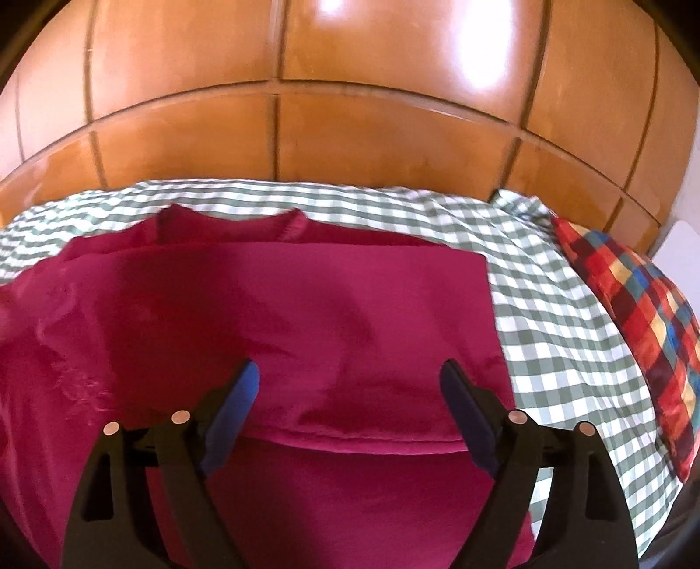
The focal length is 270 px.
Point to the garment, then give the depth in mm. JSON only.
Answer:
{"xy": [285, 307], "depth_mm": 158}

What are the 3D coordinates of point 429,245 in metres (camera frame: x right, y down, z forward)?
(0.065, -0.038, 0.211)

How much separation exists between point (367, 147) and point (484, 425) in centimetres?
39.6

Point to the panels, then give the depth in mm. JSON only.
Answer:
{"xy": [350, 88], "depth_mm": 300}

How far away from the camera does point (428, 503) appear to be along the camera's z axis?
9.8cm

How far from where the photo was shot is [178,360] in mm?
129

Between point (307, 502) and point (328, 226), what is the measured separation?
0.710 feet

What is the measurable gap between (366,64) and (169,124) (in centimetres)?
32.4

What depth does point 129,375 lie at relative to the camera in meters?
0.117

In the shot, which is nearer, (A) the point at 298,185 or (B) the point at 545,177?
(A) the point at 298,185

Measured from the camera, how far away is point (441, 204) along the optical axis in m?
0.335

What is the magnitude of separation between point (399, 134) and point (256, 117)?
21.7cm

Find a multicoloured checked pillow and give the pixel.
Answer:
[635,315]

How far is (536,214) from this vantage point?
0.377 metres

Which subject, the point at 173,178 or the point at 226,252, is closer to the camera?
the point at 226,252

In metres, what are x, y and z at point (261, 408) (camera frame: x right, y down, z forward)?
(-0.044, 0.057, 0.121)

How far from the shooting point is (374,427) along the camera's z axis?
0.392 feet

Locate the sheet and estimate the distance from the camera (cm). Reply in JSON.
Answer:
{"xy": [547, 307], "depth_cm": 22.9}

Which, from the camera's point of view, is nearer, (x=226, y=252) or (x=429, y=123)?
(x=226, y=252)

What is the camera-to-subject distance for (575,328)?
21.5cm

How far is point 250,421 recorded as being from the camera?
0.117 meters
